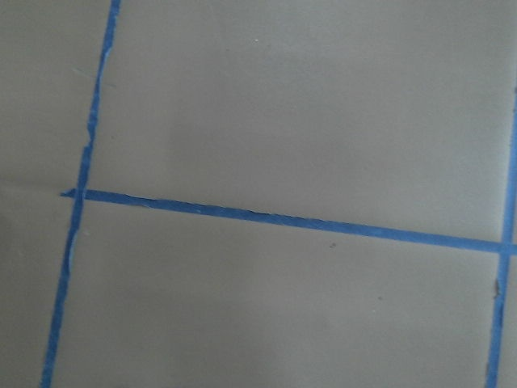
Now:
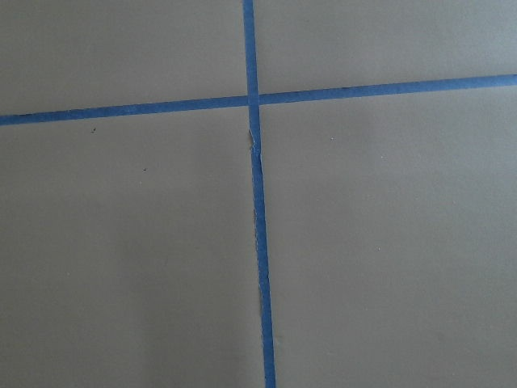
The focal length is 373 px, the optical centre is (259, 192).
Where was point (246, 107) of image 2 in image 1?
[497, 255]
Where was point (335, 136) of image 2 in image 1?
out of view
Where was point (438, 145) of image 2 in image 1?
out of view
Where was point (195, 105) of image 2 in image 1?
[444, 241]
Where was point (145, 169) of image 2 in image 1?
[380, 297]
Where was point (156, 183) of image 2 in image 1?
[390, 314]
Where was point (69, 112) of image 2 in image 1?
[310, 221]
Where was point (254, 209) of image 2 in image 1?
[488, 363]
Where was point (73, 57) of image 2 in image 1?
[324, 164]
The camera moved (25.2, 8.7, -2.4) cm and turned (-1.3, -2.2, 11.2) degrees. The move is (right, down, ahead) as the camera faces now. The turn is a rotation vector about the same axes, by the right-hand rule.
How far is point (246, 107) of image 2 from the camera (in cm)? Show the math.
In image 1: (497, 255)
Lens distortion: small
Without the rotation = (497, 255) rotated by (1.3, 2.2, -11.2) degrees = (524, 198)
Shift in x = 524 - 246 = 278 px
Pixels from centre = 524 - 259 = 265 px
Depth = (focal length * move right - pixels from centre * move ahead) / shift = (373 * 25.2 - 265 * (-2.4)) / 278 = (9399.6 - (-636)) / 278 = 10035.6 / 278 = 36.1 cm
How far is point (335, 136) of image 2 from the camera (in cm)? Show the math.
In image 1: out of view, so can't triangulate
Depth ≈ 35.6 cm
